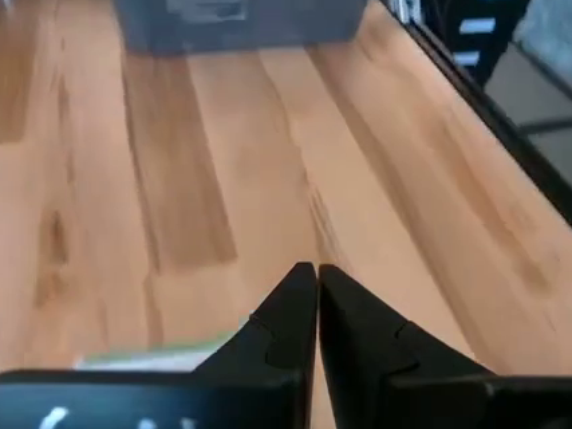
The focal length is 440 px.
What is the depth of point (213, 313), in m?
0.177
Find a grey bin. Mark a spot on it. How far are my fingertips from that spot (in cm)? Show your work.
Where the fingertips would meet: pixel (324, 288), depth: about 11.0 cm
Grey bin: pixel (190, 11), depth: about 27.9 cm
Ahead = object depth - fingertip depth = 27.9 - 11.0 = 16.9 cm
Right of the fingertips: about -7.1 cm
Down from the fingertips: about -14.9 cm
Total distance = sqrt(ahead^2 + right^2 + down^2) = sqrt(16.9^2 + (-7.1)^2 + (-14.9)^2) = 23.6 cm
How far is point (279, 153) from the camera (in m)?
0.241
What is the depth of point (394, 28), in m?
0.345
